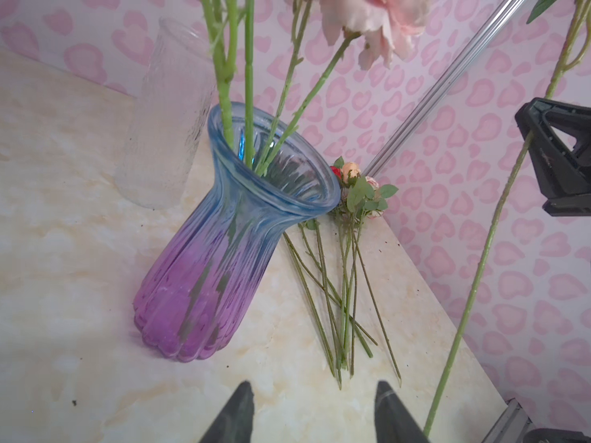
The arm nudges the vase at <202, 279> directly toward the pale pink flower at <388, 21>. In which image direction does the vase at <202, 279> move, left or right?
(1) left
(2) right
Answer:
2
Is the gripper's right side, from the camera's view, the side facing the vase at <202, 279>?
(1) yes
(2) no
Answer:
2
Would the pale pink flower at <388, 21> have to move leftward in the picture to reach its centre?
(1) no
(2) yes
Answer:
2
